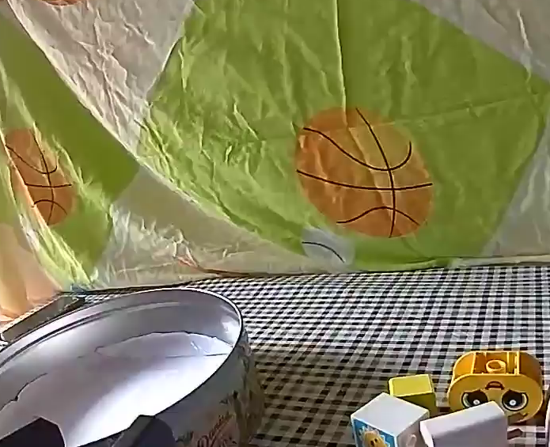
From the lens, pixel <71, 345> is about forty-eight centimetres away.
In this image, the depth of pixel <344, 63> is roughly fifty-two centimetres.
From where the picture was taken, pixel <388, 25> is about forty-nine centimetres away.
